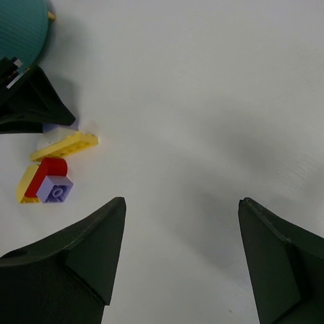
Input: Now determine: the teal bowl seen at (6, 27) or point (162, 105), which is farther from the camera?
Output: teal bowl seen at (6, 27)
Input: does point (24, 304) sit closer to the lens than point (201, 25) does
Yes or no?
Output: yes
Input: How far off is point (151, 213) from whoever took this picture, in centimeters? Leave out the unit.
Output: 30.1
Input: Please estimate how far the teal bowl seen at (6, 27) lies from point (162, 105). Measure in centimeters. Leave out the unit.
Output: 23.4
Input: Say how far point (201, 25) is from point (187, 278). Measure in centimeters. Leave out the unit.
Output: 27.2
Input: What's the distance to point (267, 144) from the camera position, in centimeters? Leave out the unit.
Output: 24.2
Input: What's the depth of point (247, 83) in this frame, in centimeters? Leave out the unit.
Output: 25.8
Input: How much distance separates the camera from point (187, 278), in centimeters? Leave out the unit.
Output: 27.2
